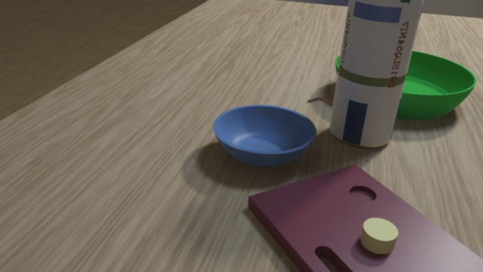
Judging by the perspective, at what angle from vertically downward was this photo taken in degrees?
61
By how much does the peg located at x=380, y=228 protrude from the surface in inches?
0.4
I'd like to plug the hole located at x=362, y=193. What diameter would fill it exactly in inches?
0.7
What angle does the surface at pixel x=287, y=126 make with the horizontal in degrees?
53
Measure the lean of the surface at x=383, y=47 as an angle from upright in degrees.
0
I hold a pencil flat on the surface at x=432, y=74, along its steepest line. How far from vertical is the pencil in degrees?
28
